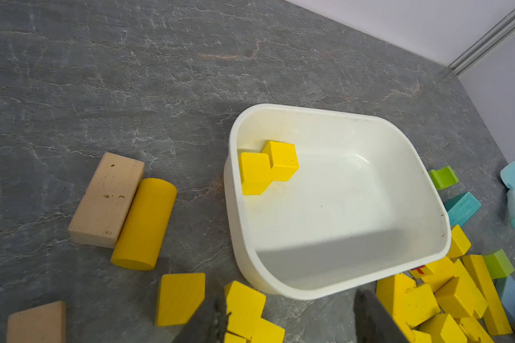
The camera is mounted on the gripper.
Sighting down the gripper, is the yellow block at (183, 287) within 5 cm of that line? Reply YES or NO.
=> NO
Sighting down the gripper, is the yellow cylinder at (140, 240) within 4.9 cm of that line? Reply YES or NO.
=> NO
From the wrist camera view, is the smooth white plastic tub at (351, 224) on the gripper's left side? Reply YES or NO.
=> NO
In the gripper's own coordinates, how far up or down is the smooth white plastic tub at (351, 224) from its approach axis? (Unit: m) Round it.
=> down 0.13 m
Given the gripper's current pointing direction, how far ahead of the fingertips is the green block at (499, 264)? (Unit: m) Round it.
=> 0.21 m
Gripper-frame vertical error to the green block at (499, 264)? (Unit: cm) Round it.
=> down 21 cm
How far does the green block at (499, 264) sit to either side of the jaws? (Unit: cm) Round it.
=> right 30 cm
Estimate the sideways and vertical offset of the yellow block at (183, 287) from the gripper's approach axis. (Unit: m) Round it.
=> left 0.07 m; down 0.08 m
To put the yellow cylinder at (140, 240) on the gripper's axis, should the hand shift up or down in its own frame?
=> down
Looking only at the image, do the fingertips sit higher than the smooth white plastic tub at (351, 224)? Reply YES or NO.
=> NO
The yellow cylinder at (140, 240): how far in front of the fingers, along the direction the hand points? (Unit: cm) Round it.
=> 8 cm
